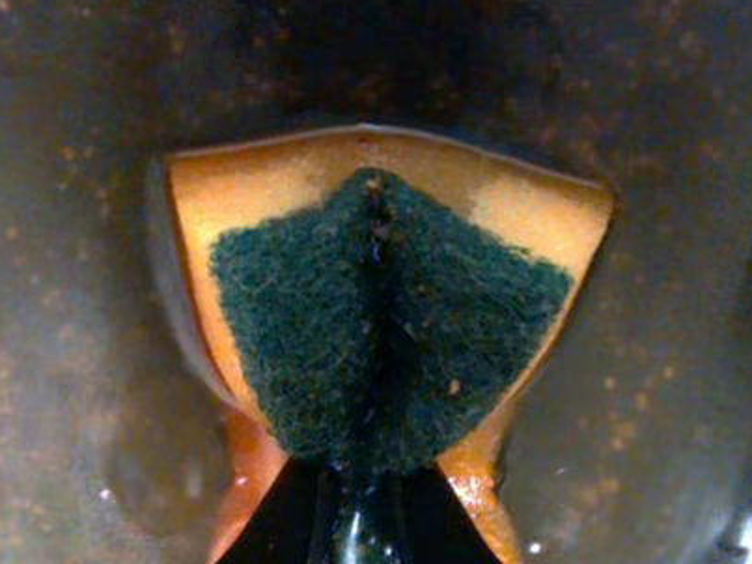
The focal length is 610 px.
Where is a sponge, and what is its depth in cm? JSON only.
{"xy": [389, 309], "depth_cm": 7.6}
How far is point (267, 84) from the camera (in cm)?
8.3
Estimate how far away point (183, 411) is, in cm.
9.8
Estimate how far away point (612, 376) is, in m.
0.097
